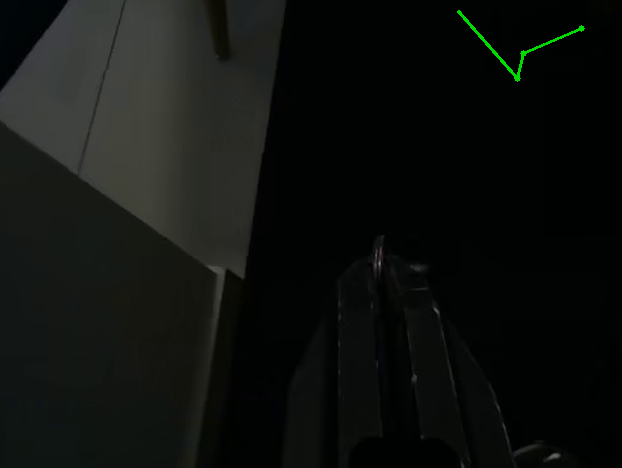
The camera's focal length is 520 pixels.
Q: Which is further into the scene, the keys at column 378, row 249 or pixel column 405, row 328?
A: the keys at column 378, row 249
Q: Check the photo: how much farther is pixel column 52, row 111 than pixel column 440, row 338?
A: 83.2 centimeters
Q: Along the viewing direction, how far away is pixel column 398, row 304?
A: 8.7 centimeters
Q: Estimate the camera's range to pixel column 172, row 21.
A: 92.6 centimeters
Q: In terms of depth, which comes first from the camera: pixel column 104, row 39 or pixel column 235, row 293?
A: pixel column 235, row 293
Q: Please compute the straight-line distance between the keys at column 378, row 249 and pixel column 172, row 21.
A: 94.5 centimeters
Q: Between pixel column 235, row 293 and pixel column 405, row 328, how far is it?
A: 70.7 centimeters
